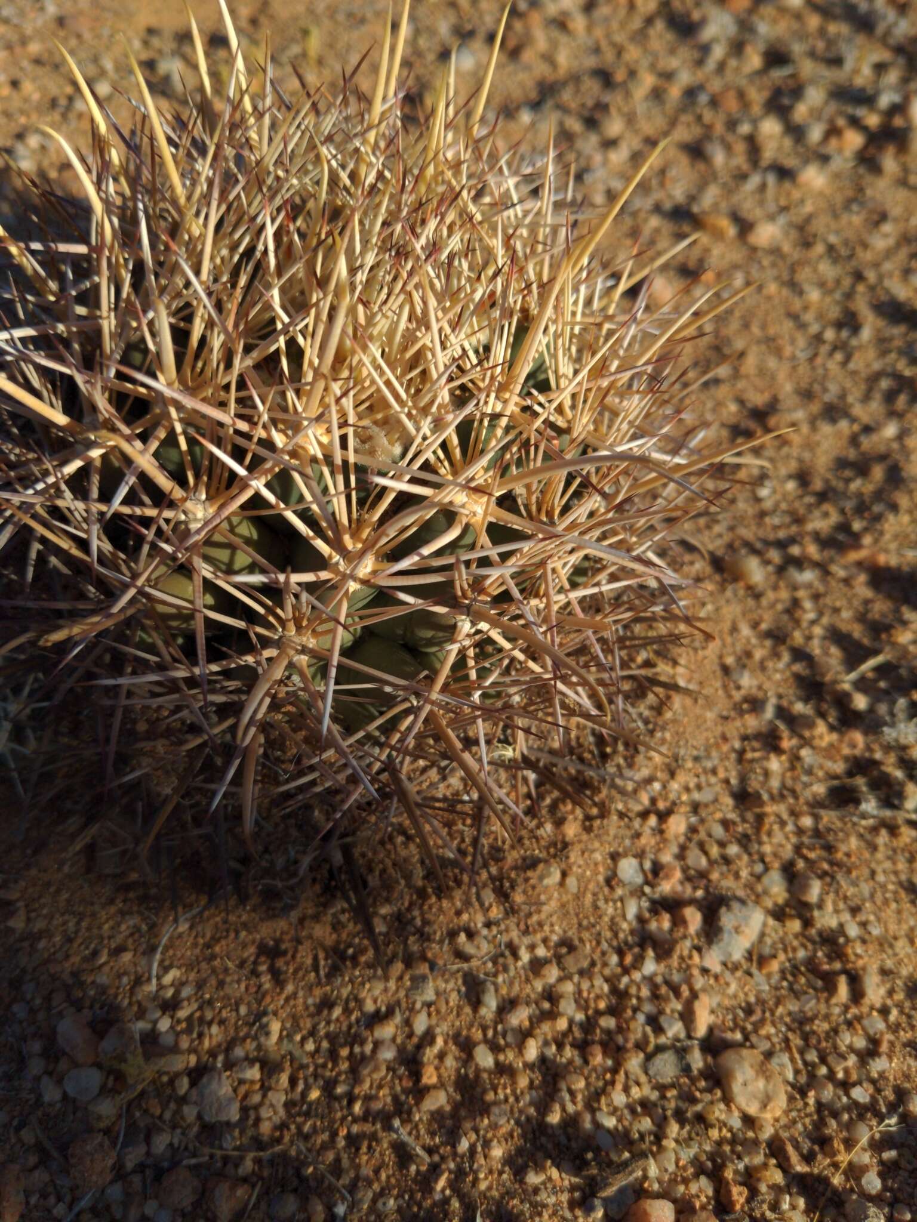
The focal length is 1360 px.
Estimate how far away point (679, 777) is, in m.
0.302
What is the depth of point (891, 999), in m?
0.273
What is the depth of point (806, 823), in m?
0.299
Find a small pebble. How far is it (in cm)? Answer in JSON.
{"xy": [751, 1083], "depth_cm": 25.7}
